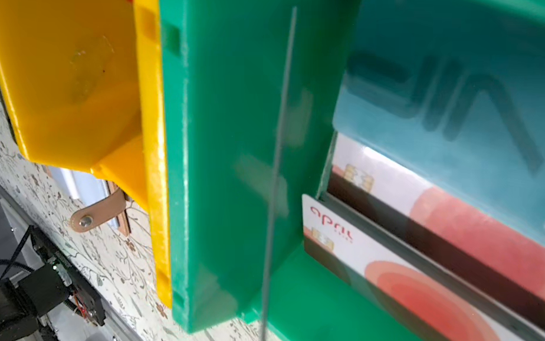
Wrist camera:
* **distance from camera to the spot at pixel (517, 135):** 100 mm.
* **the spot at pixel (495, 330) z distance from camera:** 130 mm.
* **sensor-to-spot at pixel (284, 338) distance:** 175 mm.
